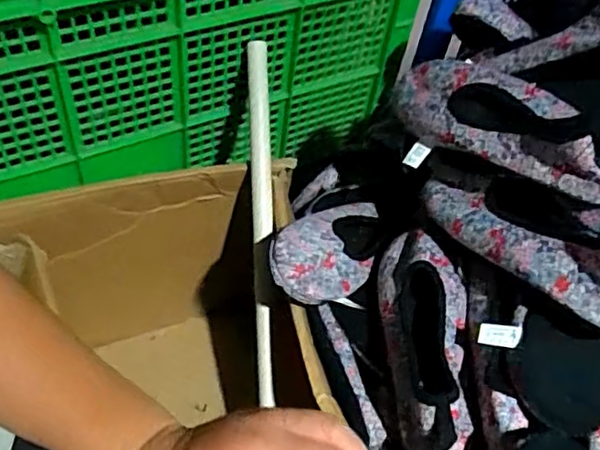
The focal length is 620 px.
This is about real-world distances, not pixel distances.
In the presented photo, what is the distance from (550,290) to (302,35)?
43.8cm

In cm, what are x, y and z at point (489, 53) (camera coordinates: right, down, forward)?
(21.0, -19.1, 70.4)

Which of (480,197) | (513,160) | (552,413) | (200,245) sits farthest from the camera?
(200,245)

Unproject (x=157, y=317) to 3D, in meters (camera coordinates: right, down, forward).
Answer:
(-0.199, 0.129, 0.862)

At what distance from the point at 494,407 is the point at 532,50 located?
36.0 cm

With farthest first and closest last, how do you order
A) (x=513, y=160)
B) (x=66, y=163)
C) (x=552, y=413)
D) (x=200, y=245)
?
(x=200, y=245) → (x=66, y=163) → (x=513, y=160) → (x=552, y=413)

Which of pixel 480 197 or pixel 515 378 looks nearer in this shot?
pixel 515 378

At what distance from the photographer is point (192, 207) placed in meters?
0.785

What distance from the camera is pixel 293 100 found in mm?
866

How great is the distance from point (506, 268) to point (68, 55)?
48.8 centimetres

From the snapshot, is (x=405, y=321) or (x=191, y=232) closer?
(x=405, y=321)

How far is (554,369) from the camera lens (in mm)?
541

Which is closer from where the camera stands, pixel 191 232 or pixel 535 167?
pixel 535 167

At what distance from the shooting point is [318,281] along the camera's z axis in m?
0.638

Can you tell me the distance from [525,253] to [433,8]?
1.583 feet

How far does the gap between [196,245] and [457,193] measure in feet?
1.142

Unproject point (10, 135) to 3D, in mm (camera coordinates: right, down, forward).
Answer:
(-322, -100, 679)

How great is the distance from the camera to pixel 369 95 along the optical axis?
0.939m

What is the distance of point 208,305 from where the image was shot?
93.6 centimetres

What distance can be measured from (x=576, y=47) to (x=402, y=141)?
240mm

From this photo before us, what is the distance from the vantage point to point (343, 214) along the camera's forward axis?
72.4 centimetres

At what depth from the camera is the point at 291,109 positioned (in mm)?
874

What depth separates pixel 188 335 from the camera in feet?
3.098
